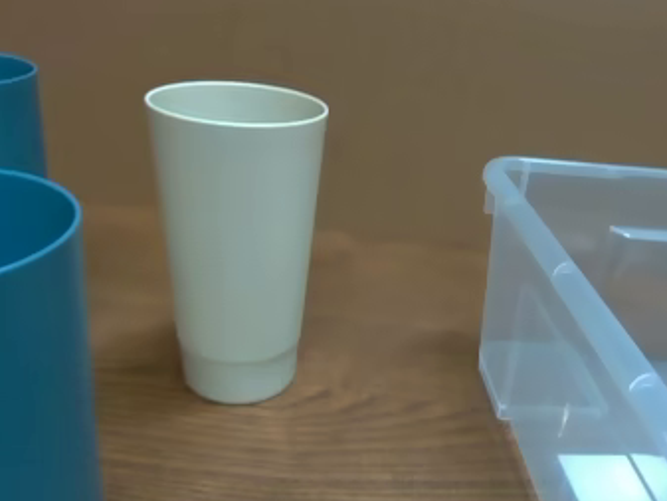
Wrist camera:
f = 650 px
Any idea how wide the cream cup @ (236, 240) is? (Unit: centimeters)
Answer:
Close to 7 cm.
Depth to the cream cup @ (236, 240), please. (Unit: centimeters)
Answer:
31 cm.
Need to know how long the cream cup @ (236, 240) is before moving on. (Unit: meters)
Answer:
I make the cream cup @ (236, 240) about 0.18 m.
